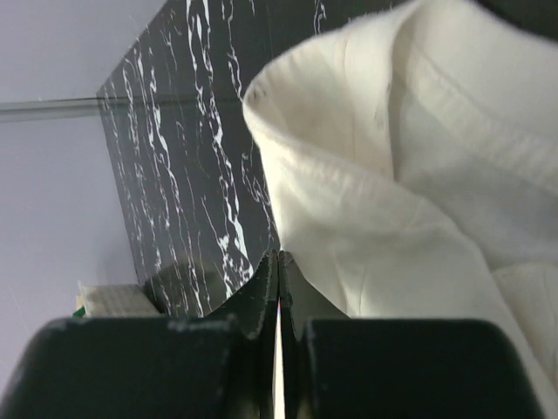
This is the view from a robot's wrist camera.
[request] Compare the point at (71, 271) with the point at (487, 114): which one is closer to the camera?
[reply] the point at (487, 114)
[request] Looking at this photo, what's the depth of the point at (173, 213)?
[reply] around 0.38m
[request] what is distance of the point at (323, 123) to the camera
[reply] around 0.13m
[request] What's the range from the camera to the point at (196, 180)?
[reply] around 0.30m
